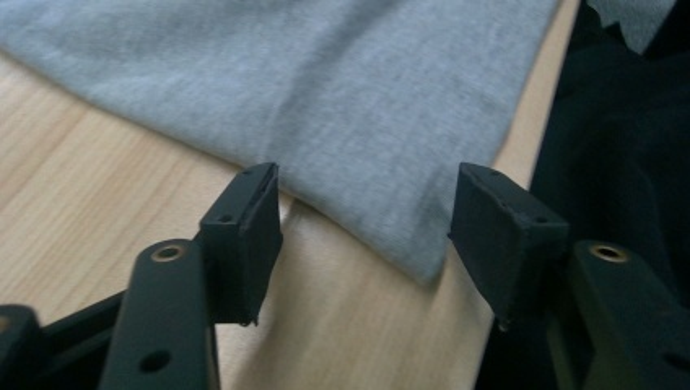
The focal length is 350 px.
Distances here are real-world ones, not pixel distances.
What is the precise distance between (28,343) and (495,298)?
87 mm

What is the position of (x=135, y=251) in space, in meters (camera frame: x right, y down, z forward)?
(-0.065, 0.017, 0.110)

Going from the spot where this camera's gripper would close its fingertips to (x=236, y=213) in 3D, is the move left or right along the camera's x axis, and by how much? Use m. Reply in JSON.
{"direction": "left", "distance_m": 0.028}

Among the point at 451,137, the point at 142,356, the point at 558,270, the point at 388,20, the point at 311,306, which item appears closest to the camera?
the point at 142,356

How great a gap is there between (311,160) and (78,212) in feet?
0.255

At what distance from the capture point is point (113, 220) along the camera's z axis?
0.372 feet

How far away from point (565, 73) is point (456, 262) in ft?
0.467

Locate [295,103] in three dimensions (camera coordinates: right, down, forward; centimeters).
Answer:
(-1.9, -3.5, 13.4)

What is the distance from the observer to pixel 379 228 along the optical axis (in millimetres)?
115

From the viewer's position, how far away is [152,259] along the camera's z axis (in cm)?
6.8

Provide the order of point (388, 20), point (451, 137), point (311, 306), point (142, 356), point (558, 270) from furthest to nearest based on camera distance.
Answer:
point (388, 20) → point (451, 137) → point (311, 306) → point (558, 270) → point (142, 356)

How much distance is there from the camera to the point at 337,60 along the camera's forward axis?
14.2 centimetres

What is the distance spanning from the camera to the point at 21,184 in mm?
117

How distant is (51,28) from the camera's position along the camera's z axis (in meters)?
0.144

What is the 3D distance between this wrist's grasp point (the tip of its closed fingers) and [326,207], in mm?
17

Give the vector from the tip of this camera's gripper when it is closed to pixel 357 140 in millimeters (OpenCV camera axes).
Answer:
(0, -15, 20)

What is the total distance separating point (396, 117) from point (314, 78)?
0.036 m

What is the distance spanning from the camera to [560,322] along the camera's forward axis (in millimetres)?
71

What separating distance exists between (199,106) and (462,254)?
0.106 meters

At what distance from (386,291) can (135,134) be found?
4.07 inches

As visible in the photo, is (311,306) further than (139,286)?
Yes

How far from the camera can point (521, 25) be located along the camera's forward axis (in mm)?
154

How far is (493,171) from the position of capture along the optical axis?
0.095 m

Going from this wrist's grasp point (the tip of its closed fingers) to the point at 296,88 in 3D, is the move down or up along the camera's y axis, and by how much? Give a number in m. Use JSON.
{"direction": "up", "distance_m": 0.037}

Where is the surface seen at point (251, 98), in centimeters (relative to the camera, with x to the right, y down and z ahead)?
(-3.6, -3.7, 13.4)

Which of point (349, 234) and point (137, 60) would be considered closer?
point (349, 234)

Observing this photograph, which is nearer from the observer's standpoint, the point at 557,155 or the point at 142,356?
the point at 142,356
